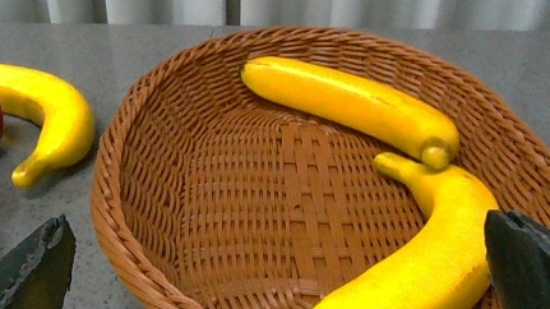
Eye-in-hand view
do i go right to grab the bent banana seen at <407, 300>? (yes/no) yes
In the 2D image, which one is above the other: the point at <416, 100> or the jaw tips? In the 2D image, the point at <416, 100> is above the jaw tips.
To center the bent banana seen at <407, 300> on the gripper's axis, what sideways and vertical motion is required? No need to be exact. Move 7 centimetres to the right and 11 centimetres down.
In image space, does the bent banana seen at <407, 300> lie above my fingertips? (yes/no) No.
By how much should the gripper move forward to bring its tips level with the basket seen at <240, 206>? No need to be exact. Still 18 centimetres.
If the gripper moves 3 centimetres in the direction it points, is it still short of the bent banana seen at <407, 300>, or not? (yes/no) yes
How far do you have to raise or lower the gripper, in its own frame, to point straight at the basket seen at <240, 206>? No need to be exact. The up/down offset of the basket seen at <240, 206> from the tool axis, in the end effector's frame, is 14 centimetres down.
